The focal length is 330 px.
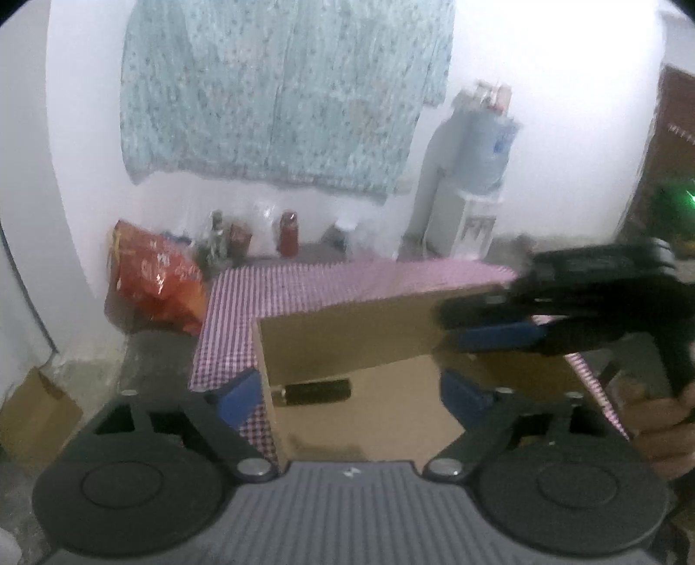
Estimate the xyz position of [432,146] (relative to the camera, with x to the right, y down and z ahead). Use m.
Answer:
(0.389, -0.724, 1.383)

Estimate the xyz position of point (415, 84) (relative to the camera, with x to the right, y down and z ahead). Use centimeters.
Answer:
(28.3, -92.4, 116.0)

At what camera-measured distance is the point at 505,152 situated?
4.005 ft

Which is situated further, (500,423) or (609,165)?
(609,165)

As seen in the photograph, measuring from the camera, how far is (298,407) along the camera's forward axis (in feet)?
1.164

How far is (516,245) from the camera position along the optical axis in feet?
5.872

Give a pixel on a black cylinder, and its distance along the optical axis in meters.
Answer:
(313, 391), 0.357 meters

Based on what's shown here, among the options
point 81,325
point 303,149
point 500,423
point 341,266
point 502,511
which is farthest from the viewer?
point 303,149

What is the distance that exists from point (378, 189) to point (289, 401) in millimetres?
1282

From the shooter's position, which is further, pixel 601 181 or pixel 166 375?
pixel 601 181

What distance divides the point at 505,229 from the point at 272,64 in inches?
61.74

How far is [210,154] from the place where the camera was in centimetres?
114.2

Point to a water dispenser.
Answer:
(469, 191)

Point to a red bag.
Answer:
(152,278)

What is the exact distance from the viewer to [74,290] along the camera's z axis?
2.394 ft

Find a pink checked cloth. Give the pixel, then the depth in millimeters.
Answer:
(304, 283), 538 millimeters

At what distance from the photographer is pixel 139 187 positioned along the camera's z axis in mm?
1128

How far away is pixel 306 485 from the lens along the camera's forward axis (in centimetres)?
5.5

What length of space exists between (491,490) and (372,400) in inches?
13.14

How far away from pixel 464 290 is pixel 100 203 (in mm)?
1102

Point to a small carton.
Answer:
[35,417]

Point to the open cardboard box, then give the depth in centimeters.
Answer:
(348,339), 36.6 centimeters

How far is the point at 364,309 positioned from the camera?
1.135ft
